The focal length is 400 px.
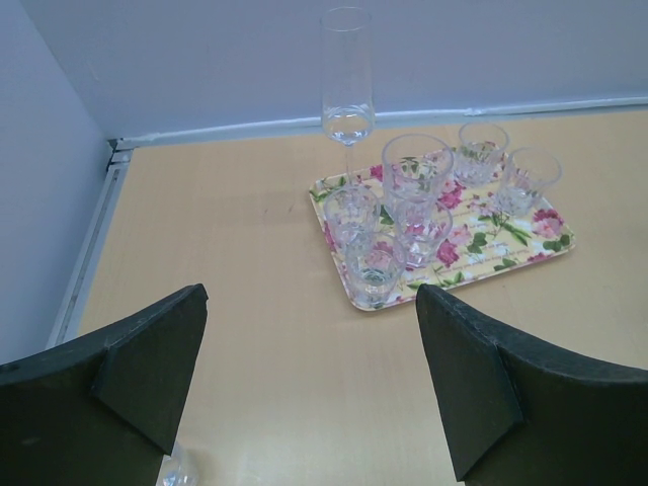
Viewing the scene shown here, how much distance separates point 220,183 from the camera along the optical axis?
1.918 feet

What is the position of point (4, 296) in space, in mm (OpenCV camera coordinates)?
(-356, 52, 433)

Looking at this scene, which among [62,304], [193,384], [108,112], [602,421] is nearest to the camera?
[602,421]

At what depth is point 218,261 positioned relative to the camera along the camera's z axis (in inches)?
19.80

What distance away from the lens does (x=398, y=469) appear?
362mm

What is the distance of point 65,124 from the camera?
565 millimetres

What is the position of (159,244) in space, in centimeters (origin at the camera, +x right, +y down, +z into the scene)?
(-22.2, -0.5, 52.3)

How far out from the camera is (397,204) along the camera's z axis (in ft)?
1.741

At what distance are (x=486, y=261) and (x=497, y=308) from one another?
0.201 feet

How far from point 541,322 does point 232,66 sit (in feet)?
1.776

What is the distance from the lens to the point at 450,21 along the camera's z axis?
553 mm

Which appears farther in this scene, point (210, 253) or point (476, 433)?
point (210, 253)

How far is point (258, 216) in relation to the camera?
1.786 feet

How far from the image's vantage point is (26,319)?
18.05 inches

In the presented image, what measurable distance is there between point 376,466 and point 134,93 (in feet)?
2.018

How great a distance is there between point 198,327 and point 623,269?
52.3 centimetres

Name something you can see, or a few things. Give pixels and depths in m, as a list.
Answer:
- tray (484, 241): 0.502 m
- tall flute (347, 77): 0.385 m

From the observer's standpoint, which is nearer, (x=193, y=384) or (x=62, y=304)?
(x=193, y=384)
